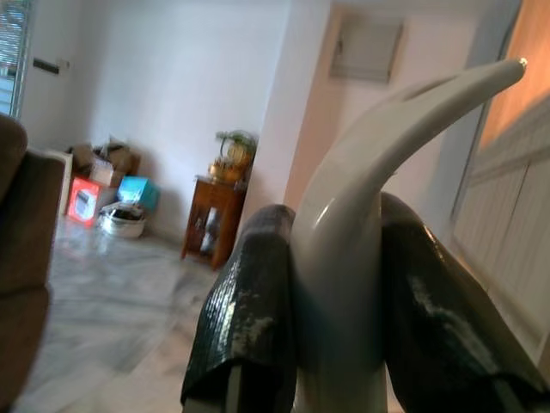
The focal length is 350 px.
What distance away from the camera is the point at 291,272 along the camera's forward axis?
68 millimetres

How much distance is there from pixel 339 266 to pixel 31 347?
1164 millimetres

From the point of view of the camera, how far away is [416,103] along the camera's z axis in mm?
64

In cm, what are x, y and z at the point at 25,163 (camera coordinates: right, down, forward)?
(-61.8, -9.8, 86.5)

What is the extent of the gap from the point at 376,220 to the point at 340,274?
0.040 feet

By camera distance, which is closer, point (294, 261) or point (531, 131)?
point (294, 261)

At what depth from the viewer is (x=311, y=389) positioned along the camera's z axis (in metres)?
0.075

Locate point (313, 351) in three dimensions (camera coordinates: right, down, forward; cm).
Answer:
(0.8, 3.0, 7.1)

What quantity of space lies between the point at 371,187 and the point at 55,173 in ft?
3.403

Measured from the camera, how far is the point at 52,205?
36.22 inches

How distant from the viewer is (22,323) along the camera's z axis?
0.896 m

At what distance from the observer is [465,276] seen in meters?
0.060

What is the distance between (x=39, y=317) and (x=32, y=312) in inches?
1.05

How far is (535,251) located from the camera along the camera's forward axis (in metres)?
0.761

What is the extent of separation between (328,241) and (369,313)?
18 mm

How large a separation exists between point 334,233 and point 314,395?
0.038m

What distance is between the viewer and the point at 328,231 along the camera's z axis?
0.063 m

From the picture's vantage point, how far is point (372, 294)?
6.7 centimetres

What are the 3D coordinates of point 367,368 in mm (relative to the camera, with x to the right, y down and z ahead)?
(19, 34, 71)
